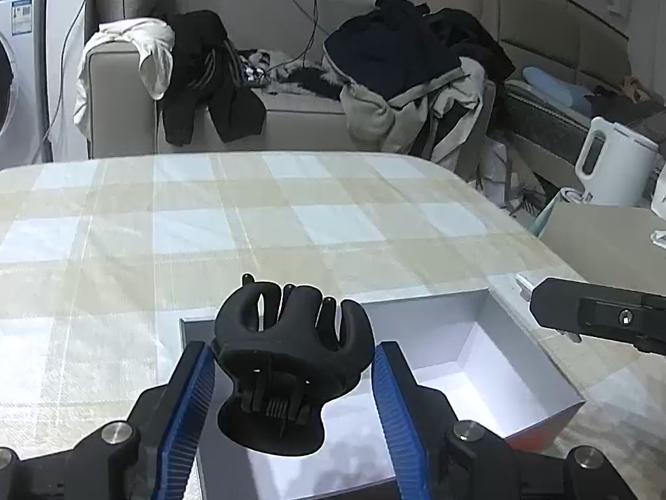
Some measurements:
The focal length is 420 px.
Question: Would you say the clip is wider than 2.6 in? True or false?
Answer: False

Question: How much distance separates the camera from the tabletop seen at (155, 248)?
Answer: Approx. 14 in

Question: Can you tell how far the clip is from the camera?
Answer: Approx. 4 in

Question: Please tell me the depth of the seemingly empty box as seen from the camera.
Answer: Approx. 9 in

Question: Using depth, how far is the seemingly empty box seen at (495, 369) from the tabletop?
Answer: Approx. 11 in

